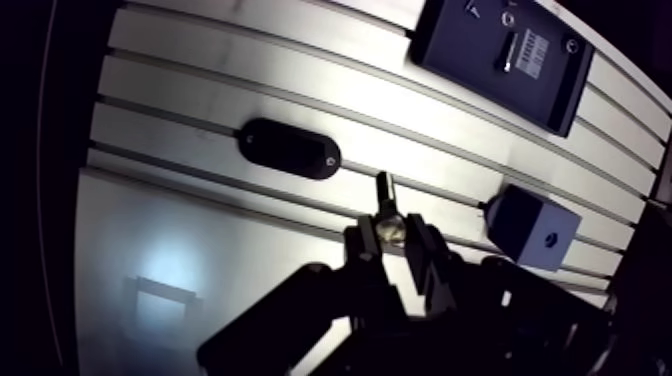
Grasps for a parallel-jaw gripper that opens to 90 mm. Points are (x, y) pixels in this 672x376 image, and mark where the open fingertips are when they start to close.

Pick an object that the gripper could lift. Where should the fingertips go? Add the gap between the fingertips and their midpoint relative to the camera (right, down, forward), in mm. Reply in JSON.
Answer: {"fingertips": [[280, 178], [300, 116]], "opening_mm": 66, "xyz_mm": [-31, -44, 380]}

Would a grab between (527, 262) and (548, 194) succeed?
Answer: Yes

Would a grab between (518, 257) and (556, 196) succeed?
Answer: Yes

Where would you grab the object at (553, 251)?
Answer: [[516, 260], [546, 190]]

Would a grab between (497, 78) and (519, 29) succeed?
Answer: Yes

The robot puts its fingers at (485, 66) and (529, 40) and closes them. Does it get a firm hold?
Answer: No

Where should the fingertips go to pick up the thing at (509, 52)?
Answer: [[493, 78], [521, 29]]

